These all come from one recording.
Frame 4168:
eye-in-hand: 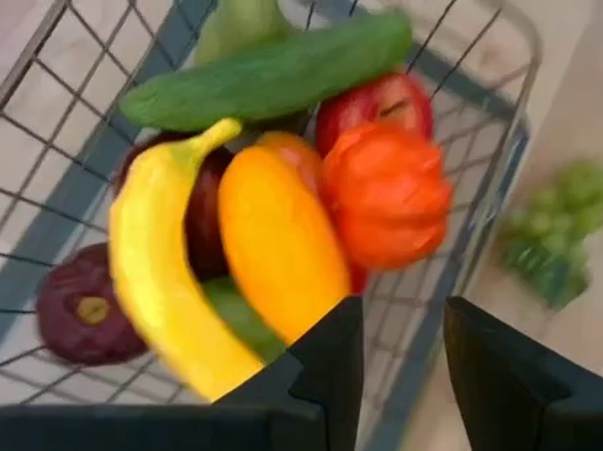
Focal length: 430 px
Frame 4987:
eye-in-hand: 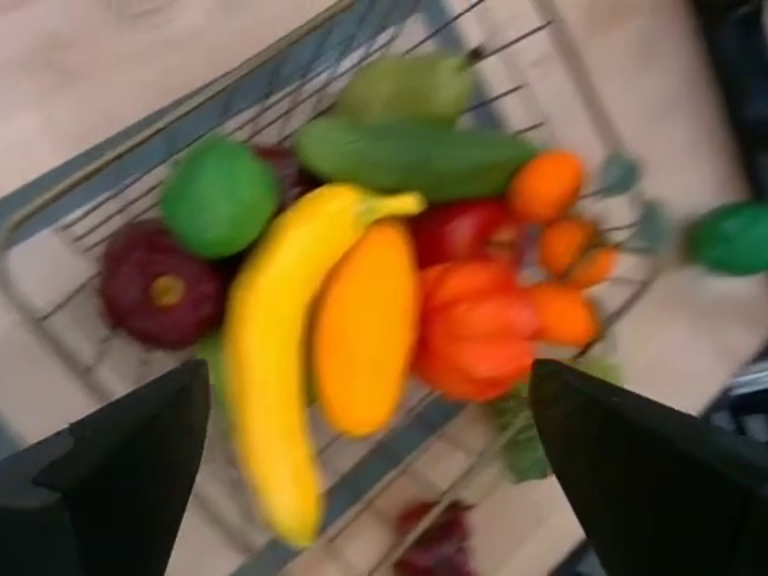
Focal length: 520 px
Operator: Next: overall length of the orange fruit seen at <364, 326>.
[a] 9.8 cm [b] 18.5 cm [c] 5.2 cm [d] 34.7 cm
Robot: [a] 9.8 cm
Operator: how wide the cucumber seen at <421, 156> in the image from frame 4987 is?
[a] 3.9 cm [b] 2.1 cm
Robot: [a] 3.9 cm
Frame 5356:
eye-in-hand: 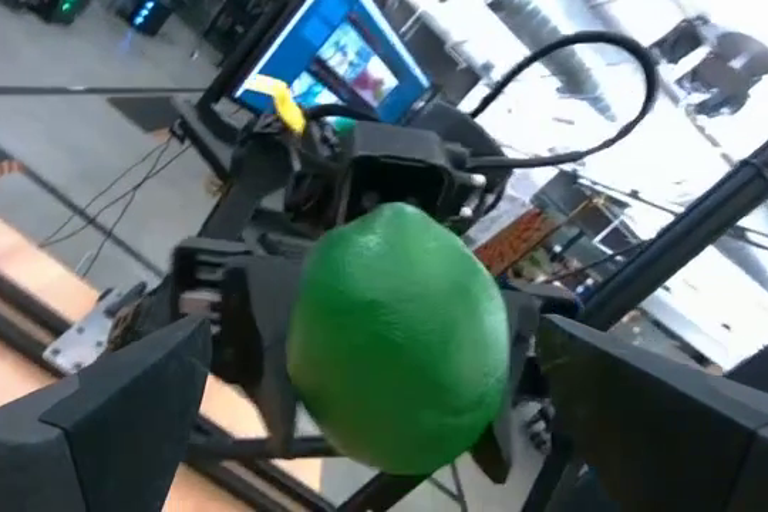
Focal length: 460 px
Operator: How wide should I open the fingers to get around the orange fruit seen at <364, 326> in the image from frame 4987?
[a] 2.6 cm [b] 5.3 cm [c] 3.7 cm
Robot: [b] 5.3 cm
